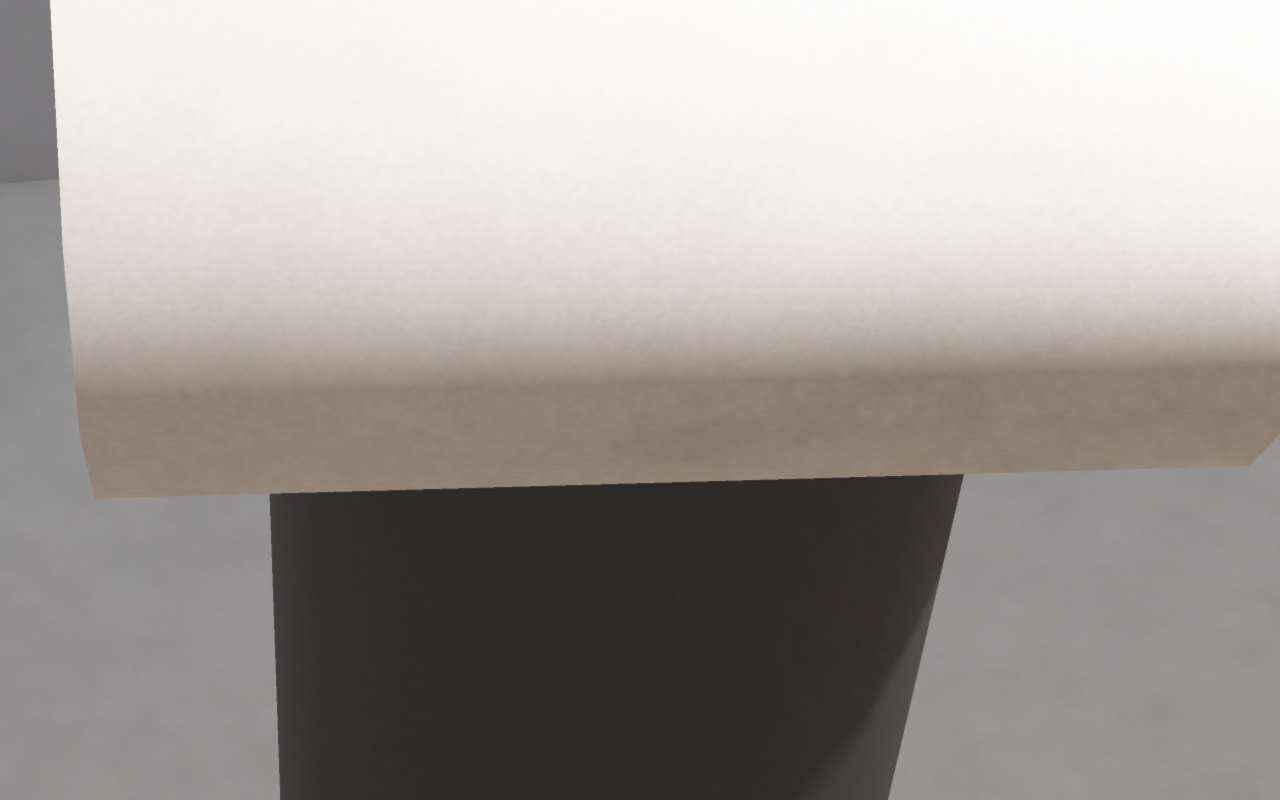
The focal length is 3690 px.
Question: How far off is point (504,6) from point (261,607), in cm?
Answer: 215.6

Question: Checking: how far is point (504,6) from my camera right now, in cm?
Answer: 30.0

Question: What is the direct line distance between point (875,515) and point (439,244), in cm?
Answer: 8.4

Question: I'd like the distance from the camera to point (439,244). I need it in cm.
Answer: 30.8

Question: Please determine how far apart point (1226,304) and point (18,404) are. I need it in cm.
Answer: 234.9

Question: I'd like the distance from the camera to point (1226,304). I need it in cm.
Answer: 32.1

Question: Along the viewing direction, how far away is point (18,404), in cm?
Answer: 261.8

Question: How far into the scene is point (96,770), counting from the camera, in cm?
Answer: 229.7

